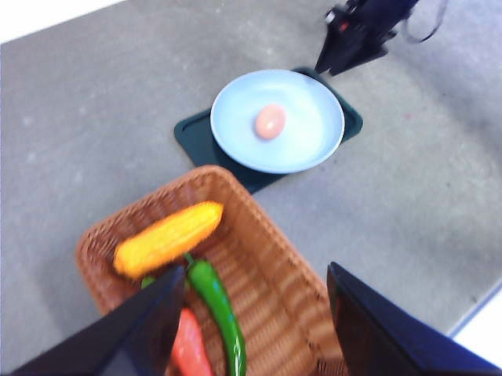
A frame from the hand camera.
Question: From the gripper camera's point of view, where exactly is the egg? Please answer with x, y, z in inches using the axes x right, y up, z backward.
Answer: 0.6, 4.2, -21.7

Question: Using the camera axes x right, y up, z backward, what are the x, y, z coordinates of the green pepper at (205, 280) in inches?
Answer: -2.5, -4.1, -15.7

